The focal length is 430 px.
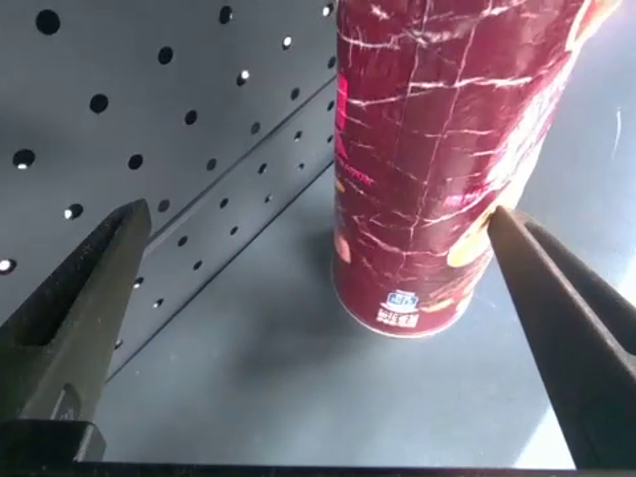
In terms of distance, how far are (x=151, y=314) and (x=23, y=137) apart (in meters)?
0.10

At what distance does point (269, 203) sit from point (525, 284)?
0.12 m

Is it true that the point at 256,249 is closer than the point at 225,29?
No

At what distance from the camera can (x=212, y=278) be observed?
20.6cm

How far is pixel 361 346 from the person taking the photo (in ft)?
0.64

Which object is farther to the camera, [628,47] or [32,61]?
[628,47]

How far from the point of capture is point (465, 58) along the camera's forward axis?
0.09 m

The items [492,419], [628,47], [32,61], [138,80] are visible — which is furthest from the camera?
[628,47]

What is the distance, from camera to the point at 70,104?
104 mm

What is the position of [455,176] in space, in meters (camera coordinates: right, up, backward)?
(0.035, 0.016, -0.115)

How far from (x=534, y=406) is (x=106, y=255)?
176mm

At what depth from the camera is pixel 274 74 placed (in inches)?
6.32

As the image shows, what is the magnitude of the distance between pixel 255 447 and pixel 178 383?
43 millimetres

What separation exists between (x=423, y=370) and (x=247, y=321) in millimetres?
81

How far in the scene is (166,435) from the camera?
0.569ft

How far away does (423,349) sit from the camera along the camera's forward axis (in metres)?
0.20

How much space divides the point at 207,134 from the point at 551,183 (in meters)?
0.20

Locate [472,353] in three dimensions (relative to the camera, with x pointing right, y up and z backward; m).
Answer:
(0.068, -0.051, -0.196)

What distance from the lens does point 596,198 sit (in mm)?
247

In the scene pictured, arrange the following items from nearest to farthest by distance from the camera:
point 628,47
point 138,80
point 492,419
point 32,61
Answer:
point 32,61
point 138,80
point 492,419
point 628,47

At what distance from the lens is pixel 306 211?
229 millimetres

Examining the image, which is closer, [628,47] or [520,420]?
[520,420]

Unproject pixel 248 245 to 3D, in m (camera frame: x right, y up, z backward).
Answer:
(-0.035, -0.004, -0.216)
